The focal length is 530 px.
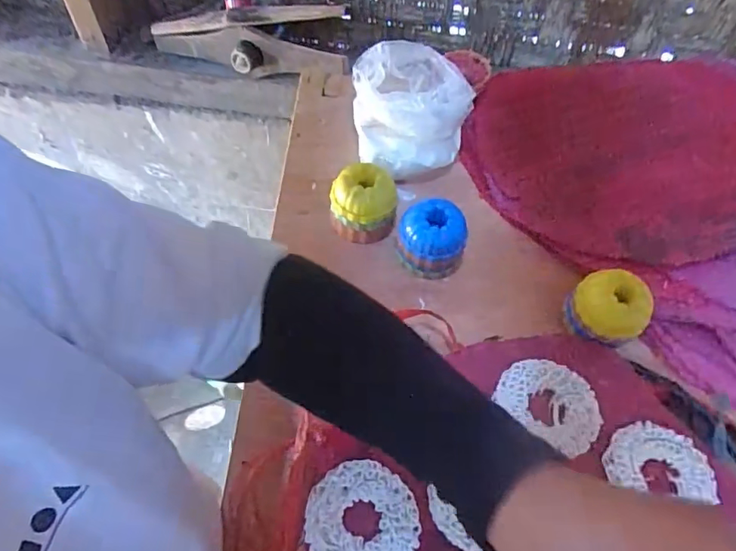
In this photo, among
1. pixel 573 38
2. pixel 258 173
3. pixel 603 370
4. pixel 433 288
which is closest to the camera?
pixel 603 370

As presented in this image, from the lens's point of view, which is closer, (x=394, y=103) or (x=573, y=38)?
(x=394, y=103)

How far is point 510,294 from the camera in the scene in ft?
1.576

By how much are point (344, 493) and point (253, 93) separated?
2.090 ft

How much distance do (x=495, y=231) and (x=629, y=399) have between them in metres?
0.191

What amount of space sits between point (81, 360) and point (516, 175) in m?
0.443

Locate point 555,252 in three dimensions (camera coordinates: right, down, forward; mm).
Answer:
(178, -22, 501)

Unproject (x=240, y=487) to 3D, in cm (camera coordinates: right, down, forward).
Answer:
(-9.6, 15.9, 39.5)

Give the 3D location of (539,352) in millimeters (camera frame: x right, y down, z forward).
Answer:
(145, 65, 443)

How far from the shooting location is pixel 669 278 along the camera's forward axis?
0.467 metres

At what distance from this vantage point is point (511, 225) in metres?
0.516

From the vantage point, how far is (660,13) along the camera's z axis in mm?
739

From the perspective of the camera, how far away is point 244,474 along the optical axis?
0.397 meters

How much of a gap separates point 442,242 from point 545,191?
0.147 meters

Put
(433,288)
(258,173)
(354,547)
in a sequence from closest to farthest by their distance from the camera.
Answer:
(354,547), (433,288), (258,173)

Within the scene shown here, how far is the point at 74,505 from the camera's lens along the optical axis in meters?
0.226

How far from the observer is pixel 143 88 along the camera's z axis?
823mm

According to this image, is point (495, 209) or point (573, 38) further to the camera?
point (573, 38)

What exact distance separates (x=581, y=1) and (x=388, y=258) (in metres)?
0.527

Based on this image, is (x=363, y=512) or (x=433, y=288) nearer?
(x=363, y=512)

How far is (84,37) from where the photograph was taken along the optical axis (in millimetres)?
790

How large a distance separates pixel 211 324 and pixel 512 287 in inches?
11.70

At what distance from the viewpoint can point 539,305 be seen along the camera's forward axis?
1.551ft
